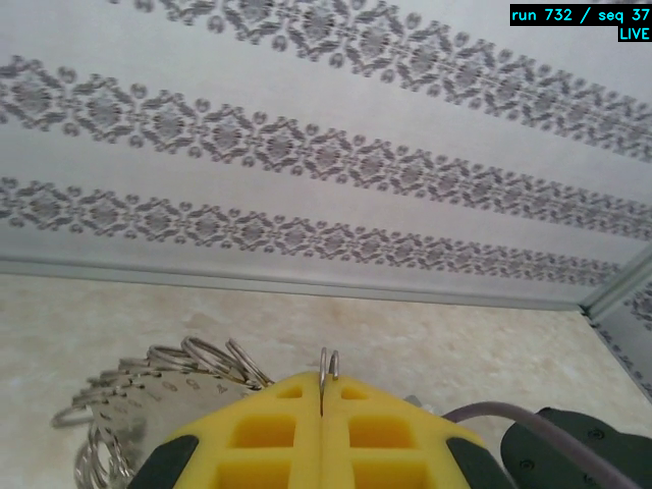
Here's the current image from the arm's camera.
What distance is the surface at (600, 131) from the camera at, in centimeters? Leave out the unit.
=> 53.5
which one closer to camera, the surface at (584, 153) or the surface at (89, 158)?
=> surface at (89, 158)
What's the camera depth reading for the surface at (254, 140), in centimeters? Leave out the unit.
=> 44.6
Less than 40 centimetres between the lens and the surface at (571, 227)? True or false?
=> False.
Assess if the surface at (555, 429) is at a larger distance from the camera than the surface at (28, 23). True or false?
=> False.
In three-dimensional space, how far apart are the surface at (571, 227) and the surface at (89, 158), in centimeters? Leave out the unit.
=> 72.0
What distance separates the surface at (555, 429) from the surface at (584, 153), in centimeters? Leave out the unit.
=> 49.2
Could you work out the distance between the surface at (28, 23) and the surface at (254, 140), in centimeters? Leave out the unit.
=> 21.6
